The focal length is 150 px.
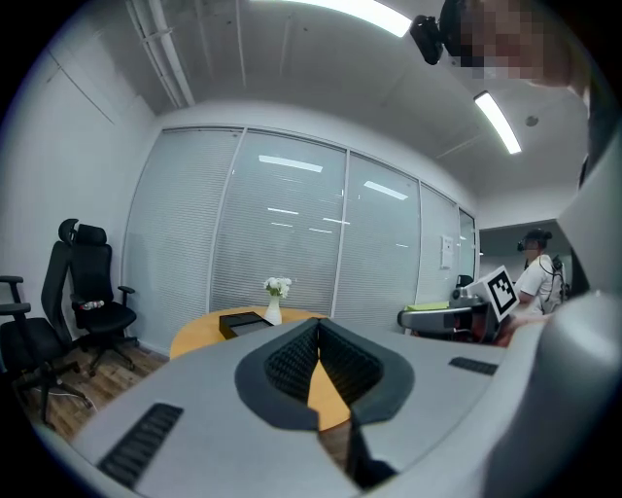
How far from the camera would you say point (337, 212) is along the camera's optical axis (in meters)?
1.352

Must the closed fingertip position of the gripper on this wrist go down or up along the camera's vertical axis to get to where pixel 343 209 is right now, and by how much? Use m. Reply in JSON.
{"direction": "up", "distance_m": 0.424}

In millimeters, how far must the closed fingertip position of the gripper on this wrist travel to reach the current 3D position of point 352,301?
1363

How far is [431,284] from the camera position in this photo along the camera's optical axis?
5.281ft

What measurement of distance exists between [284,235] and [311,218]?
289mm

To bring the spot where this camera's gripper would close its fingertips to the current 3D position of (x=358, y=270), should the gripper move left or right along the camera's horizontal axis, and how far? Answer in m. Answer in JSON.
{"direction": "right", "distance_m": 0.431}

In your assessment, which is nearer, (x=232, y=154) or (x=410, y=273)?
(x=232, y=154)

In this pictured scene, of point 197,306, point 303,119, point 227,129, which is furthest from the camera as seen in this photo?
point 303,119

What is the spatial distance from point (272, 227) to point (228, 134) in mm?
1100

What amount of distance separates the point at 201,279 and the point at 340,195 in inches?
57.86

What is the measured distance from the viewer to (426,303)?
1538 millimetres

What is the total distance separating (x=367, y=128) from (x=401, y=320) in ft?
7.153

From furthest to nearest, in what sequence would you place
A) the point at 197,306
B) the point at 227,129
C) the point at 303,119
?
the point at 303,119 > the point at 227,129 > the point at 197,306

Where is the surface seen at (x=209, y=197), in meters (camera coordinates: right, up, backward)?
(-0.902, 0.443, -1.097)

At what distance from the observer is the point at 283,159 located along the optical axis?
4.142ft

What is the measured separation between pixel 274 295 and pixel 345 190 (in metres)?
1.156

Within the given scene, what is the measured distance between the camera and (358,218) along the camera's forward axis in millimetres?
1389

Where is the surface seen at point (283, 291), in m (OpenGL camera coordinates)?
(-0.153, -0.228, -0.750)

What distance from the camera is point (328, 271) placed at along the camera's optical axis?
130.8 centimetres

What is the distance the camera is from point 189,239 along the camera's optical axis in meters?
1.044

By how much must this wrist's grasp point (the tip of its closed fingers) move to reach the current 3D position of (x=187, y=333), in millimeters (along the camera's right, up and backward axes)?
(-599, -348, -399)

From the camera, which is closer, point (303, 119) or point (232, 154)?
point (232, 154)

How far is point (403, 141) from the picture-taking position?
1640 millimetres

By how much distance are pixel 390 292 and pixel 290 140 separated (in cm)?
190.5

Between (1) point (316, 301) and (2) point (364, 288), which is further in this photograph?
(2) point (364, 288)

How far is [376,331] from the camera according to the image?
0.267ft

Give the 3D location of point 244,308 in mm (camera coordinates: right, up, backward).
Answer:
(-514, -458, -1007)
